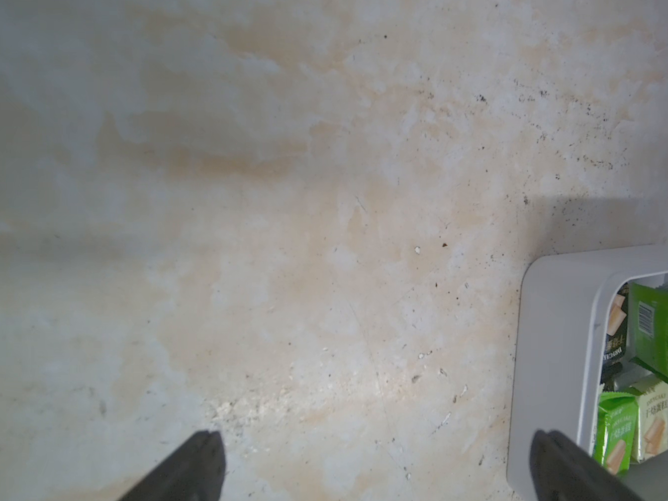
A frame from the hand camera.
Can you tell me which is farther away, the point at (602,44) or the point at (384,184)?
The point at (602,44)
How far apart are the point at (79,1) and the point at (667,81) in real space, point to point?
~0.389 m
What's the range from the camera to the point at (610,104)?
~0.231 m
